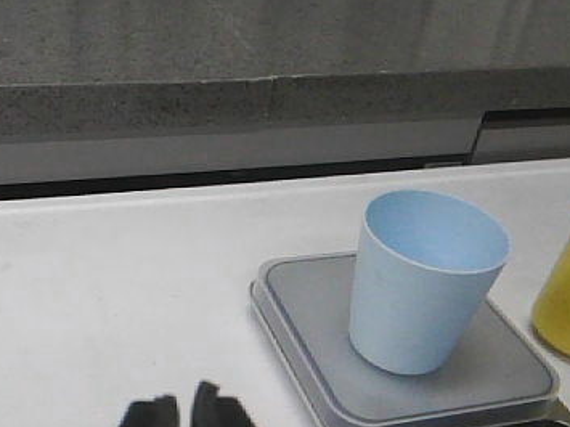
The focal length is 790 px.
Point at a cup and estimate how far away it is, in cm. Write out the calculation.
Location: (432, 251)
Edge pixels: (410, 374), (443, 194)
Size in pixels = √((443 − 410)² + (374 − 194)²) = 183 px
True size ≈ 10.0 cm
Depth = focal length × true size / size in pixels = 790 × 10.0 / 183 = 43.2 cm
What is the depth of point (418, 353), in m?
0.423
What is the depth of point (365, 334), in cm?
43.3
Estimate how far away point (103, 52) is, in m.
0.621
